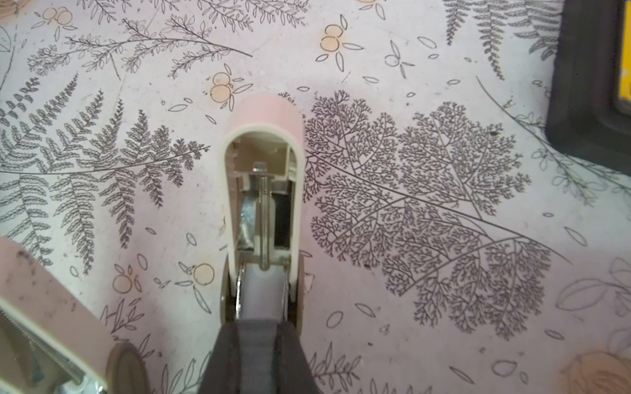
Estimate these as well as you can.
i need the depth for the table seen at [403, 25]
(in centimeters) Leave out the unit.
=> 17.1
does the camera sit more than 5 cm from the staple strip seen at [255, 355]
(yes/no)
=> Yes.
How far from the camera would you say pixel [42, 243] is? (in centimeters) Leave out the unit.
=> 12.6
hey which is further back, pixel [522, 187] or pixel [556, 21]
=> pixel [556, 21]
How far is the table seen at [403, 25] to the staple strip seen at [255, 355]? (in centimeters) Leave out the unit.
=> 15.9
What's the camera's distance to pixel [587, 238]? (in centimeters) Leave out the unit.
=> 15.2
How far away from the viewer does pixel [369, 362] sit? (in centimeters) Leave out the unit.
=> 13.1
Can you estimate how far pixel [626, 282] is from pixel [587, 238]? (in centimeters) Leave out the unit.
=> 1.7
